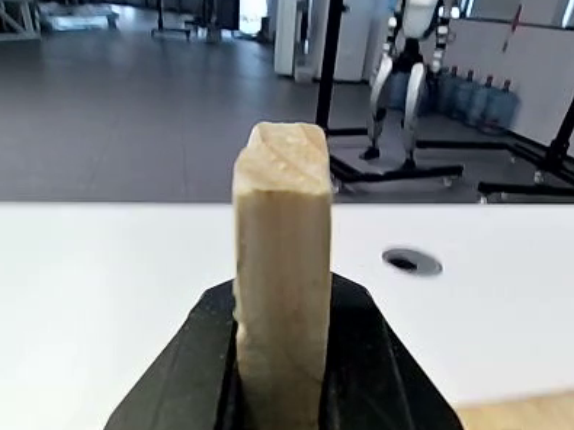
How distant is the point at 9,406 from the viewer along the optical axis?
246 millimetres

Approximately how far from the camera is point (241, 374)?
63mm

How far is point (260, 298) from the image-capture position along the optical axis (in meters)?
0.060

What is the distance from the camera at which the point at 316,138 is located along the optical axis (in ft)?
0.247

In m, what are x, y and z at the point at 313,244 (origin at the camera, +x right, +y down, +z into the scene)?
(0.003, 0.004, 0.059)

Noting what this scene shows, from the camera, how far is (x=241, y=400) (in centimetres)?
6.4

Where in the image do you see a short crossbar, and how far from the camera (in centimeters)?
(282,195), 5.7 centimeters

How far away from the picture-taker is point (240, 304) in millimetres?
61

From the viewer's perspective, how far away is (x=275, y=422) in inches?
2.58

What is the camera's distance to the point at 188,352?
0.217 ft

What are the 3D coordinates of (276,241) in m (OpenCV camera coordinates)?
(-0.001, 0.004, 0.059)
